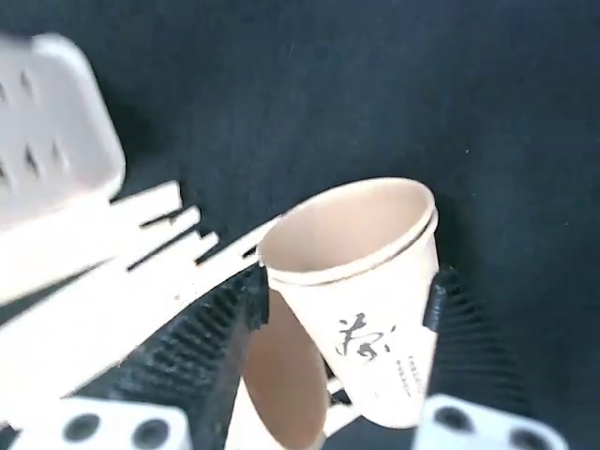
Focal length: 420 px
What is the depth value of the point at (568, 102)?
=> 19.0 centimetres from the camera.
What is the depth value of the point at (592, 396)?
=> 23.3 centimetres from the camera.
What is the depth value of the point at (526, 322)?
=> 22.3 centimetres from the camera.
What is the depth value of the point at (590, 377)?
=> 23.0 centimetres from the camera.
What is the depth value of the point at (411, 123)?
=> 19.5 centimetres from the camera.
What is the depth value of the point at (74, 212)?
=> 21.3 centimetres from the camera.
